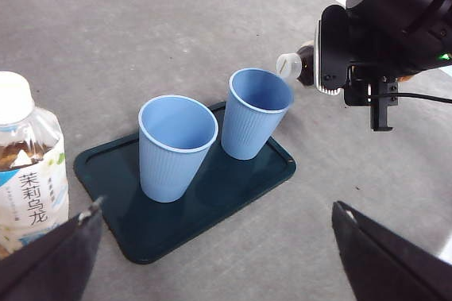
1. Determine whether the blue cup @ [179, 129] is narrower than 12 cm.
Yes.
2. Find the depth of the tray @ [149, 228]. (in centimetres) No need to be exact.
Approximately 40 cm.
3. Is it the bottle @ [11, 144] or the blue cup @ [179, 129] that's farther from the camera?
The blue cup is more distant.
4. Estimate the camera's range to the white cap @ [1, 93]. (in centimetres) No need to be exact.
It's 21 cm away.
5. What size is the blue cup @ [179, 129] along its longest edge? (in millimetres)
Best guess, 119 mm.
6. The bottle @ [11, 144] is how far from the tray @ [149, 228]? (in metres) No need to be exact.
Straight line: 0.21 m.
